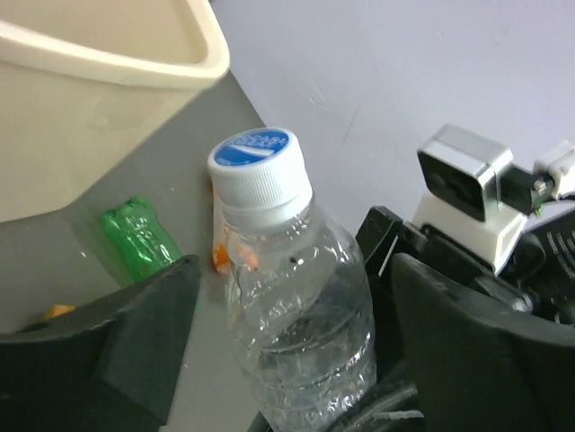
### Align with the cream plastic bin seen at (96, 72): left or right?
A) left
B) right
A

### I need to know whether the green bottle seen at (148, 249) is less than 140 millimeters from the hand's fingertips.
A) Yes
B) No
B

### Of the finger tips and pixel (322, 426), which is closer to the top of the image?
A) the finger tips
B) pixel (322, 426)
A

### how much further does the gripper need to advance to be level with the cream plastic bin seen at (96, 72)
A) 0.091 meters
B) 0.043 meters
A

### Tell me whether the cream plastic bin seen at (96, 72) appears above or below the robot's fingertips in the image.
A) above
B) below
A

